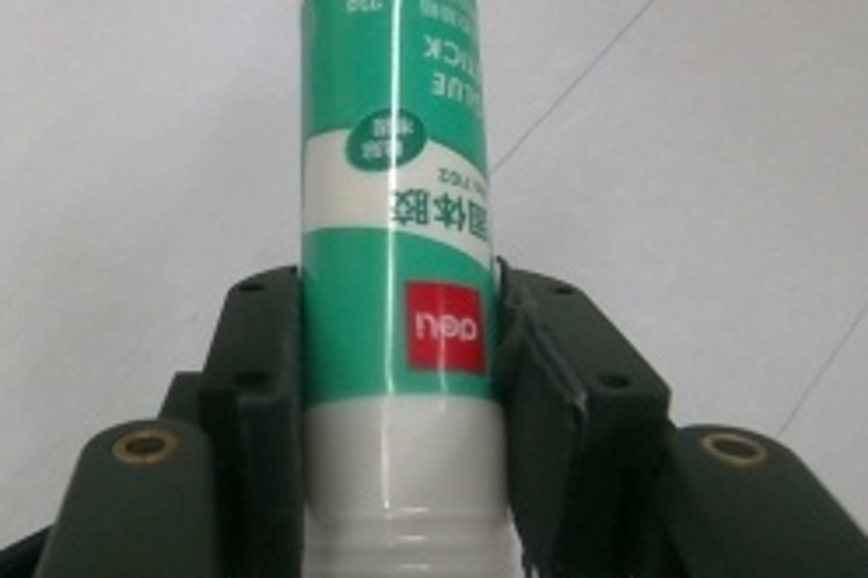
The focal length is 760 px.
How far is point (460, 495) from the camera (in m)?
0.079
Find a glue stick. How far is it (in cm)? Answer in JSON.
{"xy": [404, 450], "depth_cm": 7.8}
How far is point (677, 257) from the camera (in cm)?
18.6
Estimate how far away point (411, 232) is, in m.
0.084
